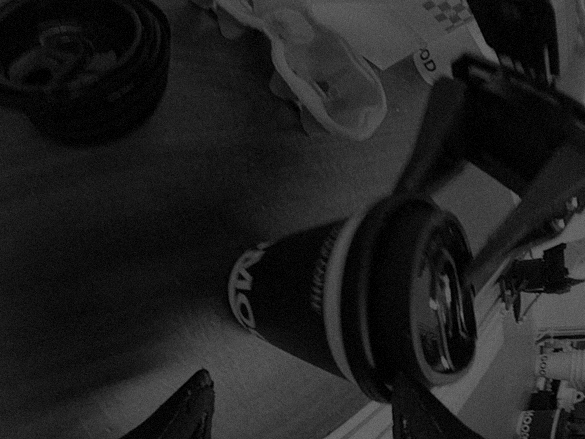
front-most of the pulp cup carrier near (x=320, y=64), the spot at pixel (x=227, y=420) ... The spot at pixel (x=227, y=420).
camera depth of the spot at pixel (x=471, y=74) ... 13.4 cm.
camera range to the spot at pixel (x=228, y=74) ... 21.4 cm.
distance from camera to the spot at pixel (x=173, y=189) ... 17.8 cm.
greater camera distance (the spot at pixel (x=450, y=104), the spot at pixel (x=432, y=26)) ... The spot at pixel (x=432, y=26).
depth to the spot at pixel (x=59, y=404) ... 11.4 cm.
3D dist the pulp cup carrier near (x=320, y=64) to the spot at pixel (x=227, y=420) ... 29.4 cm.
